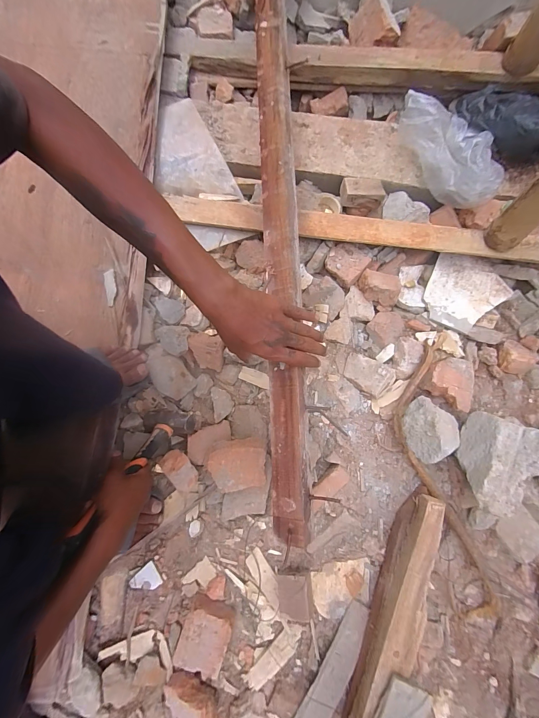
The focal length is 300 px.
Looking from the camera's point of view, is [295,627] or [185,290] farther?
[295,627]

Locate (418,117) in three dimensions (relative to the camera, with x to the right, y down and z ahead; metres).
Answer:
(0.292, -0.472, 0.587)

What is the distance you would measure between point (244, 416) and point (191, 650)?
1.335 feet

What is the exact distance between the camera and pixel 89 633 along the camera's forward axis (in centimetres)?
56.0

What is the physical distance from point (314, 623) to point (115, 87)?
114.1 centimetres

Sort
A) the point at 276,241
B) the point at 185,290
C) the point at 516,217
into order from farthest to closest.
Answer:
the point at 516,217, the point at 276,241, the point at 185,290

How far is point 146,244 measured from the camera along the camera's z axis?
0.326m

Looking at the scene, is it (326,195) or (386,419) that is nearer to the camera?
(386,419)

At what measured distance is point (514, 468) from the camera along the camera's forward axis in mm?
477

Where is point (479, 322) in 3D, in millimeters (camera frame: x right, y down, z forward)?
(437, -76, 628)

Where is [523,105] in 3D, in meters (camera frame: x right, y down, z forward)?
(0.484, -0.484, 0.571)

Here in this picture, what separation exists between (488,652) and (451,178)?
0.879 metres

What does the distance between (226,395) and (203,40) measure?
81.2 cm

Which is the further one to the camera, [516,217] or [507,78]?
[507,78]

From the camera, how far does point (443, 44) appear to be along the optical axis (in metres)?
0.661

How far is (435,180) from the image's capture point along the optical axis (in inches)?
24.66

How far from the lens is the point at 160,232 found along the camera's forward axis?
31.9 centimetres

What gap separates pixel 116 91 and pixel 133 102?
0.142 feet

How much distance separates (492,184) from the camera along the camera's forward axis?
57.5 cm

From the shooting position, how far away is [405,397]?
1.878ft

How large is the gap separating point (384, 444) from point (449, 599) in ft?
0.959

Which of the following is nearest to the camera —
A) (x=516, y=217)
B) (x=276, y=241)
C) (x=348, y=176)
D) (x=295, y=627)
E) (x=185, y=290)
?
(x=185, y=290)

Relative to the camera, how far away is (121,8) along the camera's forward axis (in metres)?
0.624
